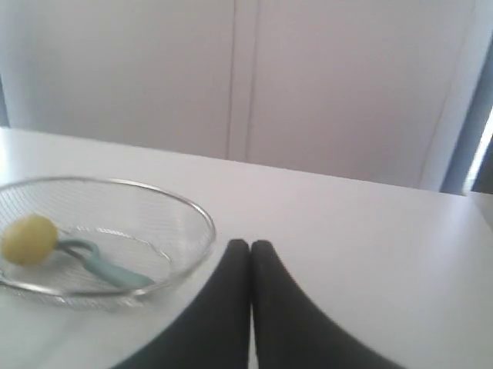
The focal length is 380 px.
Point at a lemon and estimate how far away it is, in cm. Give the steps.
Pixel: (29, 238)
Edge pixels: (29, 215), (29, 264)
Size in pixels = 264 − 215 = 49 px
Actual size ≈ 5.5 cm
Distance = focal length × actual size / size in pixels = 380 × 5.5 / 49 = 42.7 cm
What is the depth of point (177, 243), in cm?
47.4
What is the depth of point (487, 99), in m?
0.947
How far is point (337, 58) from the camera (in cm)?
98.3
